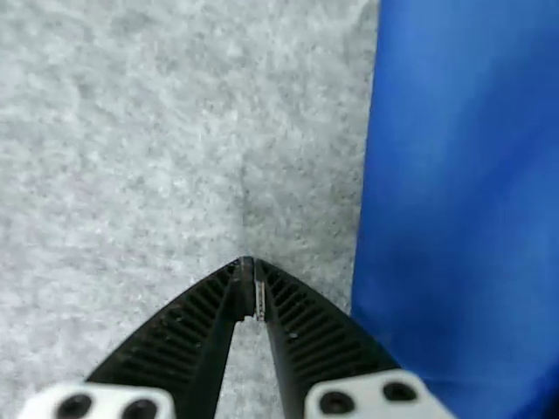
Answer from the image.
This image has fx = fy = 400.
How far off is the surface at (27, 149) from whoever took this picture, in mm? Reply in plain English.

The camera's distance to the surface at (27, 149) comes out to 119 mm.

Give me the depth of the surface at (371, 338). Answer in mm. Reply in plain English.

The surface at (371, 338) sits 92 mm from the camera.

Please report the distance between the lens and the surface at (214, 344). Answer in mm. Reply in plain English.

The camera sees the surface at (214, 344) at a depth of 97 mm.

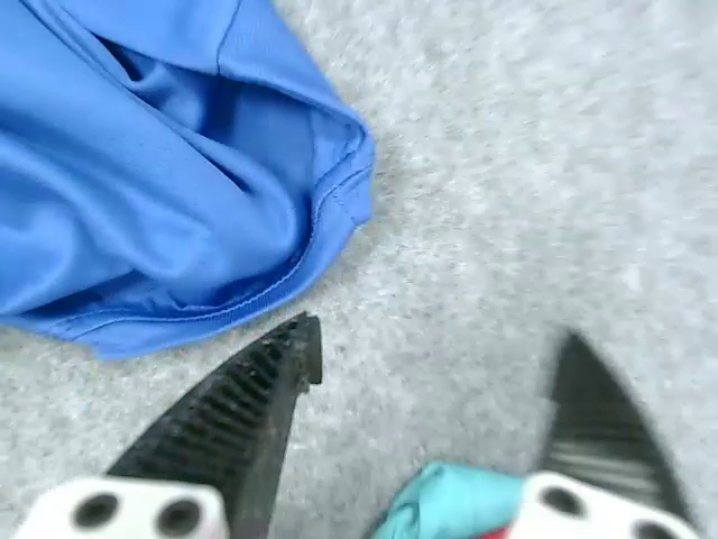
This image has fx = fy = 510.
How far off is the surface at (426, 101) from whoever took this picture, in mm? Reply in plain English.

The camera's distance to the surface at (426, 101) comes out to 219 mm.

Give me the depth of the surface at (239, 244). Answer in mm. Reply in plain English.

The surface at (239, 244) sits 188 mm from the camera.

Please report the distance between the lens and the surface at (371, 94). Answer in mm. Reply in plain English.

The camera sees the surface at (371, 94) at a depth of 213 mm.

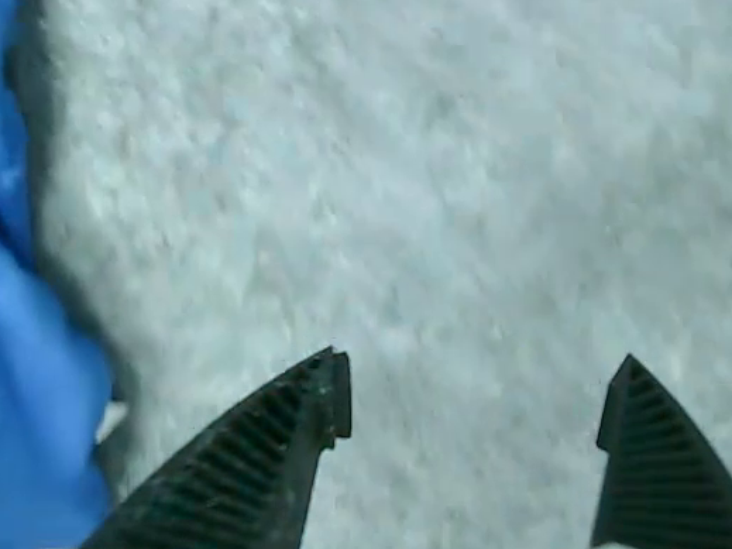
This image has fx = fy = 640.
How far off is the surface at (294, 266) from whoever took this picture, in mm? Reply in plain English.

The camera's distance to the surface at (294, 266) comes out to 181 mm.

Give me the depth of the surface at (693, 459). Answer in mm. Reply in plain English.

The surface at (693, 459) sits 96 mm from the camera.

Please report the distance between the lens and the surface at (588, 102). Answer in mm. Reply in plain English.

The camera sees the surface at (588, 102) at a depth of 158 mm.

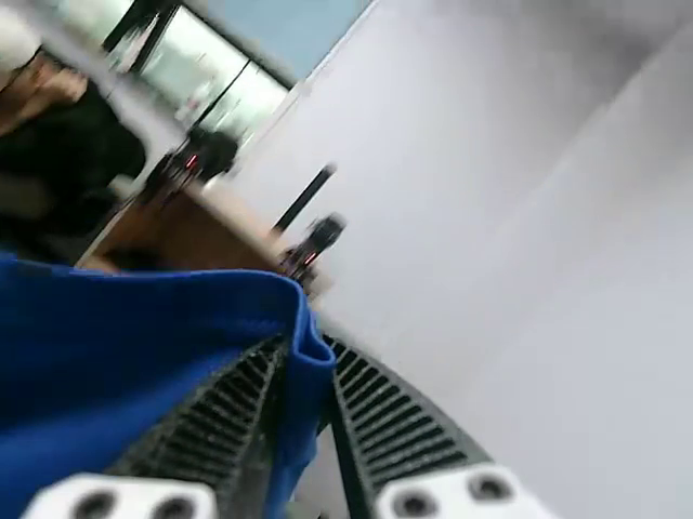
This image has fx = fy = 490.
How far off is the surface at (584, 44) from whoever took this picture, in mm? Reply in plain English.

The camera's distance to the surface at (584, 44) comes out to 2091 mm.

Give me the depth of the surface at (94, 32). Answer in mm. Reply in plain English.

The surface at (94, 32) sits 2154 mm from the camera.

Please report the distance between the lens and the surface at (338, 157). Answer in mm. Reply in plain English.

The camera sees the surface at (338, 157) at a depth of 2162 mm.

